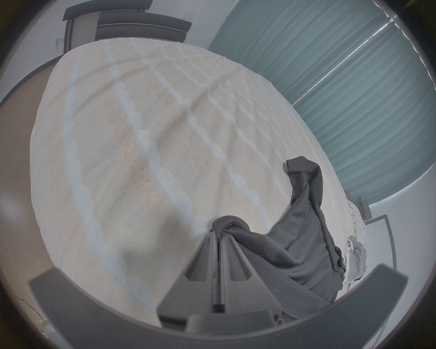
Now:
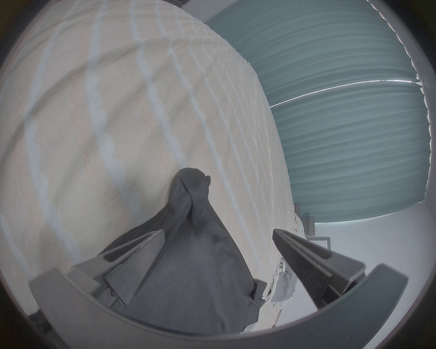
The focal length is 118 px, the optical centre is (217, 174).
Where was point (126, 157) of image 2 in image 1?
[251, 136]
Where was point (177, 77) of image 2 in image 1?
[245, 97]
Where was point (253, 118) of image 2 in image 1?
[287, 116]
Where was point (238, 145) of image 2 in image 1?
[289, 135]
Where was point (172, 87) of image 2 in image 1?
[247, 103]
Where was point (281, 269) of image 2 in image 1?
[349, 247]
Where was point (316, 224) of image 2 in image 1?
[370, 206]
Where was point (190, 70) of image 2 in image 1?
[246, 92]
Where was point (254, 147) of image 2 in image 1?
[298, 137]
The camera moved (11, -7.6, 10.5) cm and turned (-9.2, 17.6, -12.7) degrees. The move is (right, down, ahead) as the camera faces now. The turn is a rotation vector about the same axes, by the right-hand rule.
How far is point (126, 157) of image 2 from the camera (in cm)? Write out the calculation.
Same point in image 1: (251, 136)
Lens distortion: too large to triangulate
Estimated depth ≈ 10.0 cm
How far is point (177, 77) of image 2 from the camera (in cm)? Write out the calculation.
Same point in image 1: (245, 97)
Lens distortion: too large to triangulate
Estimated depth ≈ 16.0 cm
